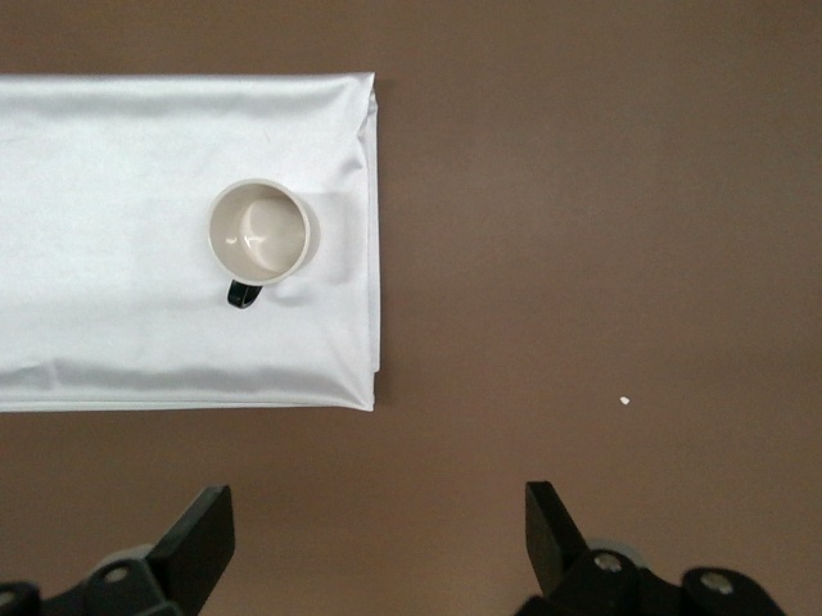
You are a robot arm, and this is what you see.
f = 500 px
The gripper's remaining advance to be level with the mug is 37.6 cm.
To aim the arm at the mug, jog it 14.9 cm left and 10.8 cm up.
